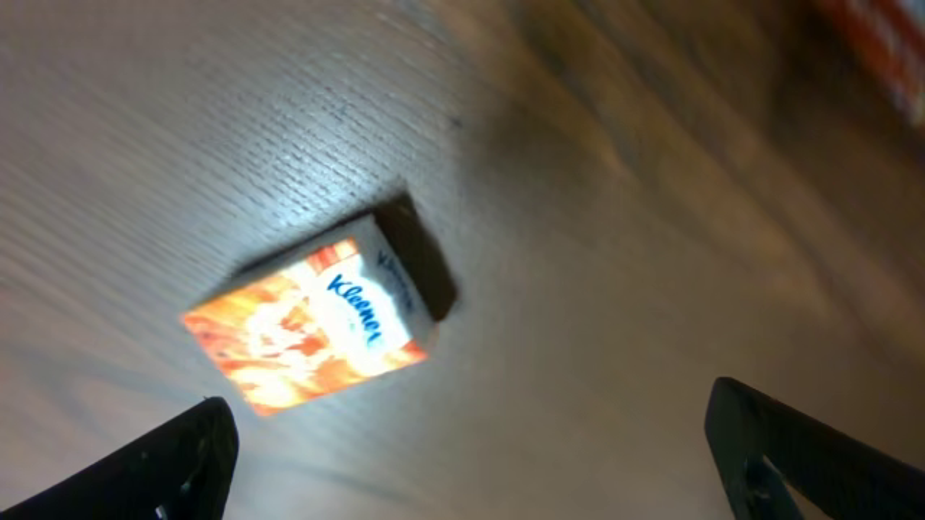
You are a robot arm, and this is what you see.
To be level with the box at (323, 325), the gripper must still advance 2.4 inches.
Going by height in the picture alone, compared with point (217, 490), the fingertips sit higher.
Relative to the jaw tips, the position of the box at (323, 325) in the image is higher.
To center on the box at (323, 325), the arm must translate left.
